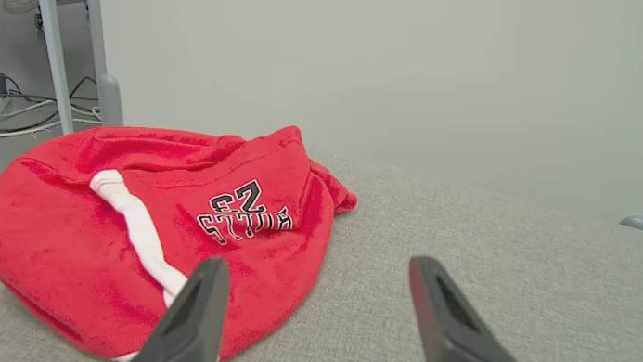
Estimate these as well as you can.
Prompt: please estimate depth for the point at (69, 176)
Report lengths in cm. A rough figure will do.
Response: Approx. 31 centimetres.

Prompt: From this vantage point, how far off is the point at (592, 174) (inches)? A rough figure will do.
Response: Approx. 28 inches.

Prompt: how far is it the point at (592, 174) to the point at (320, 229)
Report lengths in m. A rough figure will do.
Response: Approx. 0.61 metres.

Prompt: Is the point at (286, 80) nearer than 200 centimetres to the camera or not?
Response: Yes.

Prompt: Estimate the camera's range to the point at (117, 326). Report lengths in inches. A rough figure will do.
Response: Approx. 8 inches.

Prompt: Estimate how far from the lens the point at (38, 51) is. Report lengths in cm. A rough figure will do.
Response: Approx. 174 centimetres.

